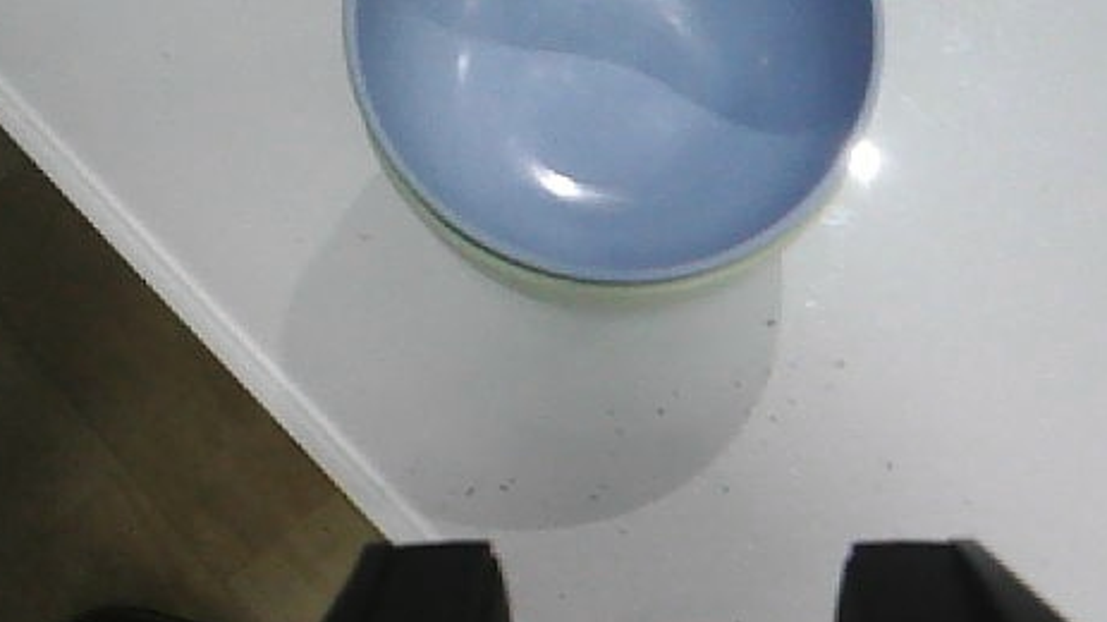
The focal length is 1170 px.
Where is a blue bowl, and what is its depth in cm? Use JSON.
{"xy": [613, 5], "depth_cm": 35.0}
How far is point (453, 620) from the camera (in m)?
0.097
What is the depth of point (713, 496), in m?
0.325
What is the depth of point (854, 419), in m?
0.336
